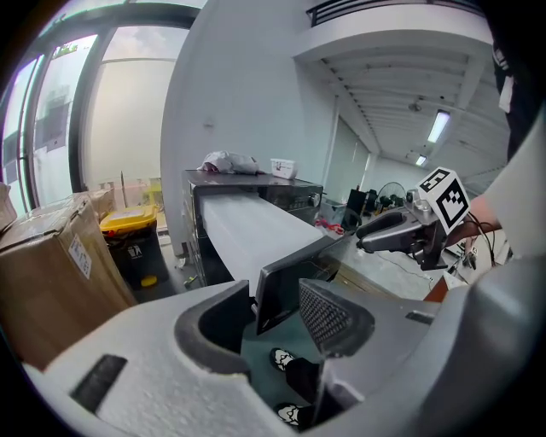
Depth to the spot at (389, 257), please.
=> I'd estimate 202.3 centimetres.
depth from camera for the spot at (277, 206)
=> 44.1 centimetres or so.
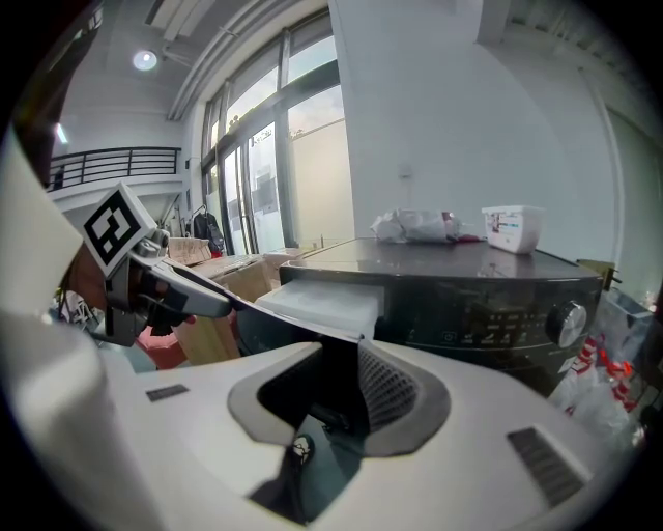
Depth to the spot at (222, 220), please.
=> I'd estimate 234.9 centimetres.
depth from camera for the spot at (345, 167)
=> 134.5 centimetres or so.
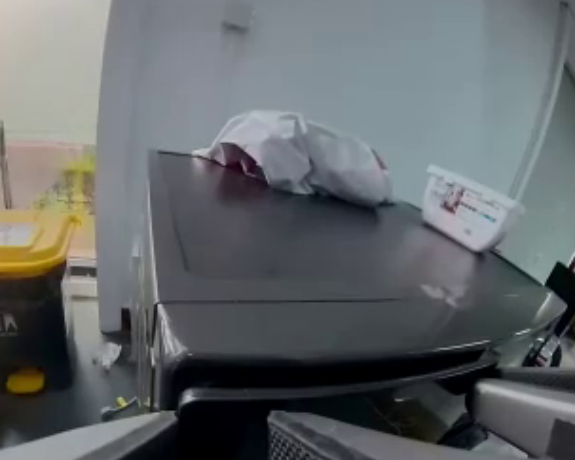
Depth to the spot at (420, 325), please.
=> I'd estimate 16.4 centimetres.
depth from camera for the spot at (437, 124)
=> 129.1 centimetres or so.
